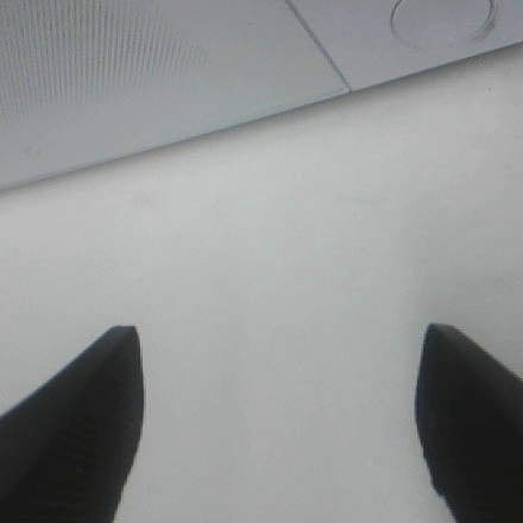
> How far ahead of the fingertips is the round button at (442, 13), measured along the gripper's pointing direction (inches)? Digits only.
4.9
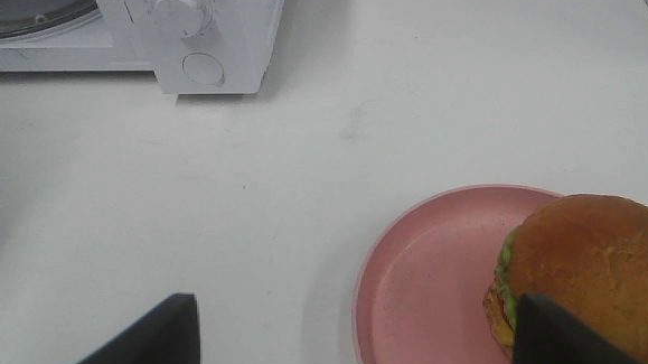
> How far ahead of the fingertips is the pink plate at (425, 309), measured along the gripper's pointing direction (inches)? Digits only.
8.8
